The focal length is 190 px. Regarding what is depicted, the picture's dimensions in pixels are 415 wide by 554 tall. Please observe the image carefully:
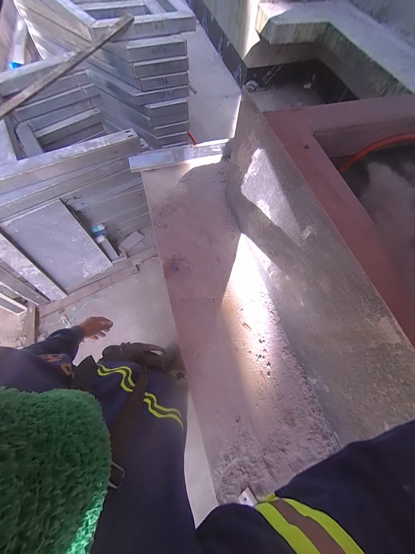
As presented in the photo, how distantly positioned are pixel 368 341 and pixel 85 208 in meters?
1.635

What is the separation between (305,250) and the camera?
0.508 metres

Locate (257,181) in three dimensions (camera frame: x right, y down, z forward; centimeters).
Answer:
(16.9, -32.3, 64.5)

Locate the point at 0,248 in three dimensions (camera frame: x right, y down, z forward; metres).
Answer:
(-1.190, -0.164, 1.098)

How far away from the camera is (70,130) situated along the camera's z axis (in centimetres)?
171.7

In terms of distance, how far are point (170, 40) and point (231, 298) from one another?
6.657ft

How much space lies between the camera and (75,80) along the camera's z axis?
1511 millimetres

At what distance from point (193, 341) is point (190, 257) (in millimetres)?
357

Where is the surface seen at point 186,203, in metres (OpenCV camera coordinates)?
(-0.107, -0.367, 0.958)

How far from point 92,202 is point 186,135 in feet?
4.147

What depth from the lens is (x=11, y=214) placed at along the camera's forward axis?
1.075 metres

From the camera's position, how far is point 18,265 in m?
1.204

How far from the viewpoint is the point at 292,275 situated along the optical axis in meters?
0.591

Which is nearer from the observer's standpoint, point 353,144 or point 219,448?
point 219,448

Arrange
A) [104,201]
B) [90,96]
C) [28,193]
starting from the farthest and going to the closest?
[90,96]
[104,201]
[28,193]

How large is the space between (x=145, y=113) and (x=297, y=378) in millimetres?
2289

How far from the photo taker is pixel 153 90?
1.581m

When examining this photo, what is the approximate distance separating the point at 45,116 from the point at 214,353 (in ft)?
7.359

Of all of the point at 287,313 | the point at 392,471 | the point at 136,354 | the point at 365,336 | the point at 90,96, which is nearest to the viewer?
the point at 392,471

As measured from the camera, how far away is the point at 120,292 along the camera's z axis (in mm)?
1556

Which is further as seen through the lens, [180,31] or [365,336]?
[180,31]

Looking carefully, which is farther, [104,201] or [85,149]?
[104,201]

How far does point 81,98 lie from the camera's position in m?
1.664
